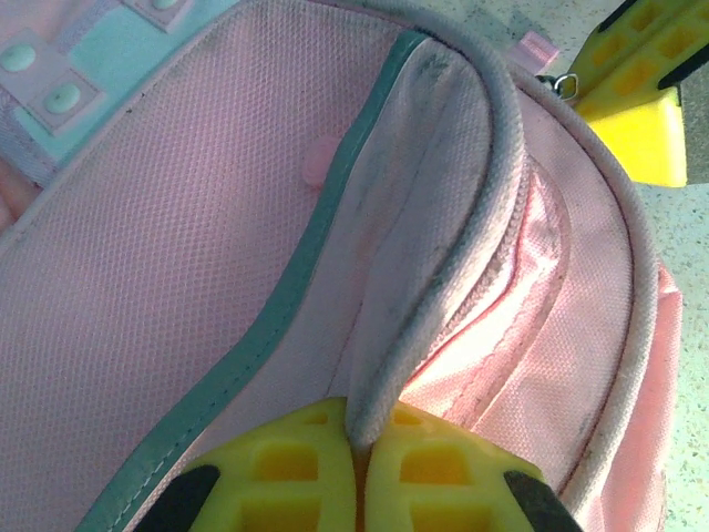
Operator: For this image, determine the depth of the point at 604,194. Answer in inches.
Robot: Roughly 4.2 in.
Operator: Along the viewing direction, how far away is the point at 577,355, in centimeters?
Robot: Roughly 9.4 cm.
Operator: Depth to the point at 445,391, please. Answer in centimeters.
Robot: Roughly 8.7 cm.
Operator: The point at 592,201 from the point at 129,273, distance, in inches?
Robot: Roughly 5.4 in.
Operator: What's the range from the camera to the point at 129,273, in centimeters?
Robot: Roughly 14.0 cm.
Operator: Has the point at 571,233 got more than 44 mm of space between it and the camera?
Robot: Yes.
